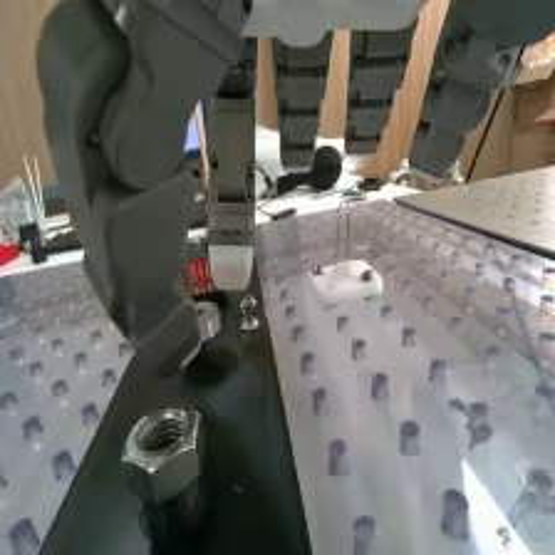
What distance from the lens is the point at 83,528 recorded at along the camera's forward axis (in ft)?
0.291

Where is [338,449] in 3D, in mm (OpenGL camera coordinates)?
(18, -42, -110)

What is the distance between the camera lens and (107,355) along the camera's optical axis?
190mm

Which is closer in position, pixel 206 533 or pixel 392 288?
pixel 206 533

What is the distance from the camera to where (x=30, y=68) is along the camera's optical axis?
7.513 ft

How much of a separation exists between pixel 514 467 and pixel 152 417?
0.102 metres

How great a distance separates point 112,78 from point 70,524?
8.7cm

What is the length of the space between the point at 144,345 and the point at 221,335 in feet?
0.265

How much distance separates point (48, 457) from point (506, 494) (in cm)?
15.4

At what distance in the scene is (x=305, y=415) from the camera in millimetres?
126

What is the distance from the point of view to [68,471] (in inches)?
4.73

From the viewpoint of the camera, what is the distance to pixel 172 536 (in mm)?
83

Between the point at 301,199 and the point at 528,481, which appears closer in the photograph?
the point at 528,481

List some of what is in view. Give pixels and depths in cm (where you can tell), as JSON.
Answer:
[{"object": "metal hex nut", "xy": [164, 449]}, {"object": "black strip", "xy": [244, 434], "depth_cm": 10.9}, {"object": "small white block", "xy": [345, 281], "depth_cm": 20.8}]

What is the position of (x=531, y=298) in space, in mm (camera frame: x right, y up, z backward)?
(128, -9, -171)

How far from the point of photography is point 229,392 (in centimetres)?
12.9

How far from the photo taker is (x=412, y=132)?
2586mm
